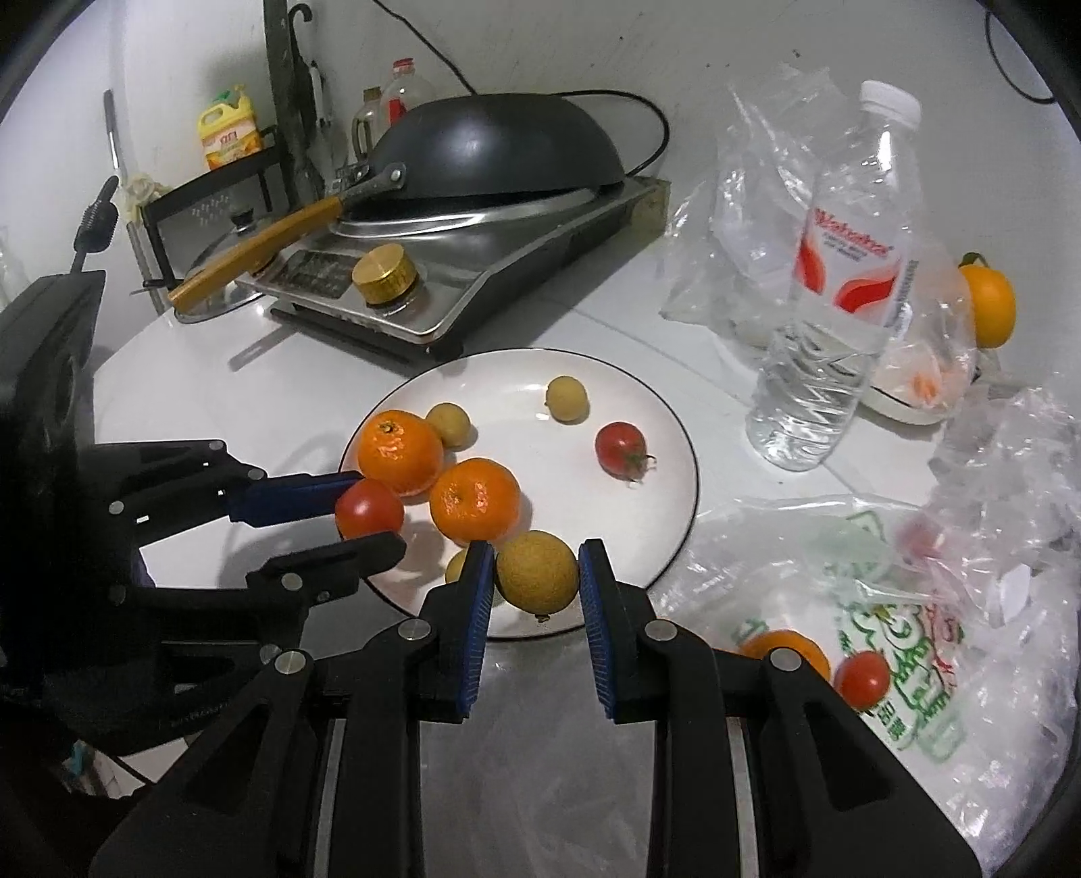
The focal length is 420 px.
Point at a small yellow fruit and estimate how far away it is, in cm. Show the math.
Pixel: (568, 404)
Opposite edges: (567, 375), (567, 422)
Span in pixels = 422 - 375 = 47 px
Real span: about 2.7 cm
Depth = focal length * real span / span in pixels = 420 * 2.7 / 47 = 24.1 cm
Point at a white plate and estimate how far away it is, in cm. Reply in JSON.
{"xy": [572, 501], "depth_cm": 20.8}
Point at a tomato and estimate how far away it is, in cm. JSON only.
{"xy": [369, 507], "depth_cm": 15.0}
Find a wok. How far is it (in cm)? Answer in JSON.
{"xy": [478, 144], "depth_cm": 30.2}
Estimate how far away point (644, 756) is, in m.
0.126
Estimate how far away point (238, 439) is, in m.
0.261
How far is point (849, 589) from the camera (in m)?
0.160
